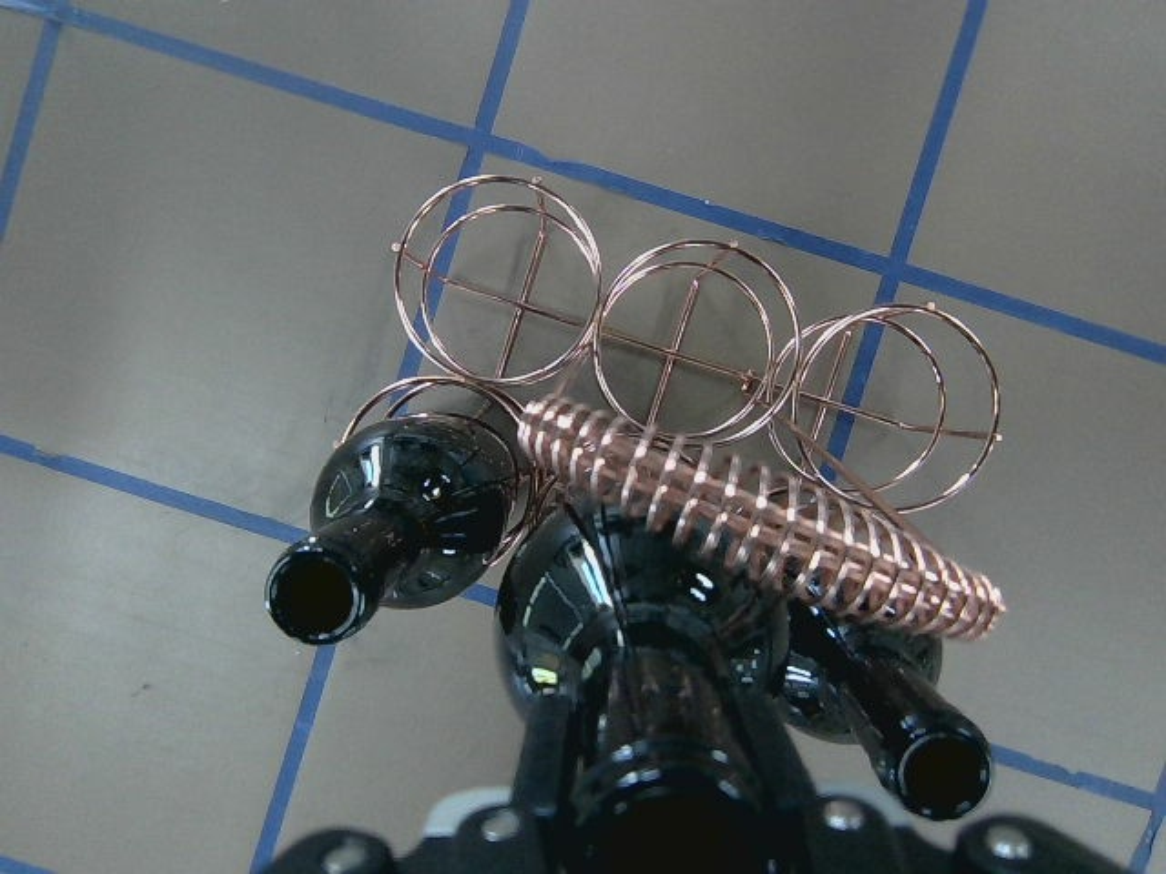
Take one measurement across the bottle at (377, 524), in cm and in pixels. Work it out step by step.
Physical span ≈ 6.8 cm
Edges: (313, 491), (477, 575)
Span in the image = √((477 − 313)² + (575 − 491)²) = 184 px
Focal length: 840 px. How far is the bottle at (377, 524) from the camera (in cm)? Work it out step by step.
Distance = focal length × physical span ÷ span in the image = 840 × 6.8 ÷ 184 = 31.0 cm
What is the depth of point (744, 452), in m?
0.464
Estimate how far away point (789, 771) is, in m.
0.127
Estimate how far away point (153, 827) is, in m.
0.485
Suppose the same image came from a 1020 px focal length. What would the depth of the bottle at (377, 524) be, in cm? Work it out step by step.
Distance = focal length × physical span ÷ span in the image = 1020 × 6.8 ÷ 184 = 37.7 cm
